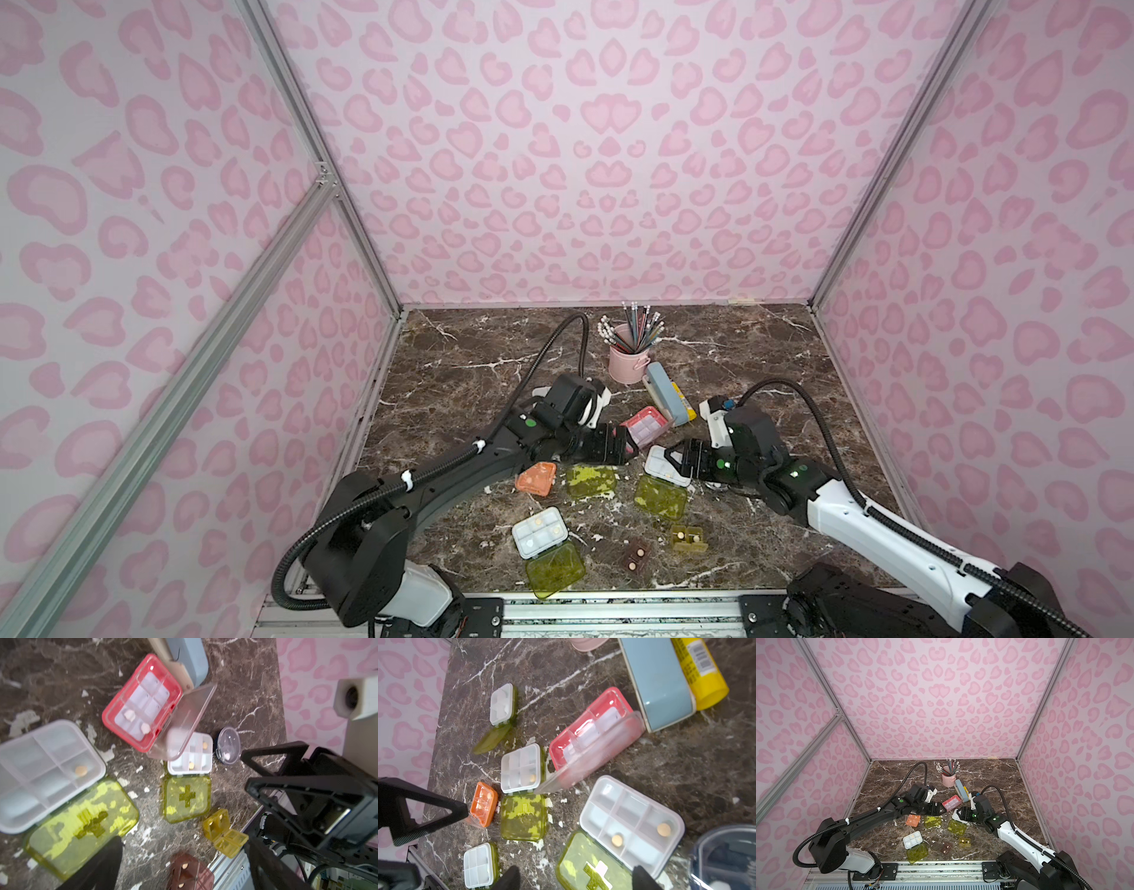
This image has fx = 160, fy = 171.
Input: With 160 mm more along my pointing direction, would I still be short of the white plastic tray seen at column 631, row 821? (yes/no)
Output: no
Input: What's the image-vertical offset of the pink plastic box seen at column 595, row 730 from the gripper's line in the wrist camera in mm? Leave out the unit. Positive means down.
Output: -49
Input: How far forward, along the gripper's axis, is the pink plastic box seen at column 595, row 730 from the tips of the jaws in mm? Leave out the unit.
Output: 151
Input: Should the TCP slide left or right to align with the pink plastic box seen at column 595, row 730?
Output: right
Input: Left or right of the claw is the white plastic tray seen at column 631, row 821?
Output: right
